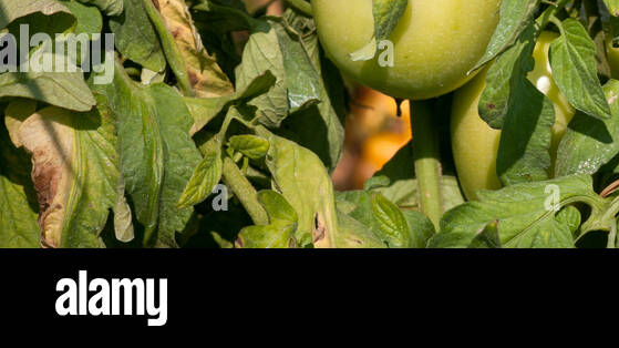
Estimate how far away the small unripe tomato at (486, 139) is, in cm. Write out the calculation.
Opposite edges: (555, 34), (468, 198)
Physical size ≈ 6.3 cm
Apparent size = √((555 − 468)² + (198 − 34)²) = 186 px
Focal length ≈ 4830 px
Distance from the camera = focal length × physical size ÷ apparent size = 4830 × 6.3 ÷ 186 = 163.6 cm
